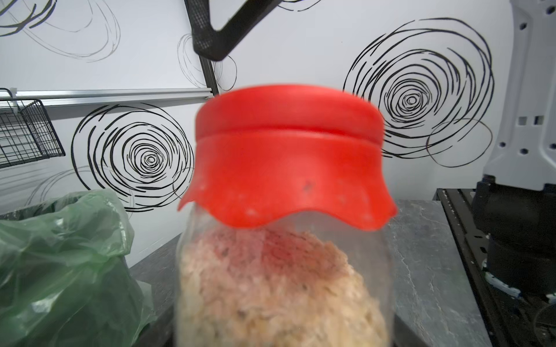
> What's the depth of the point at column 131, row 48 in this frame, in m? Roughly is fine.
0.57 m
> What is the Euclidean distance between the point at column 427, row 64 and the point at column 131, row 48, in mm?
806 mm
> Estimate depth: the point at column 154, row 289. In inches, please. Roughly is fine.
17 in
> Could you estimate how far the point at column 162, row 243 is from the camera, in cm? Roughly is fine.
63 cm
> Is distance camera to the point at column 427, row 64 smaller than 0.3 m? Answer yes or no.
no
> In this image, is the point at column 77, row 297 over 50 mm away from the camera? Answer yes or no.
yes
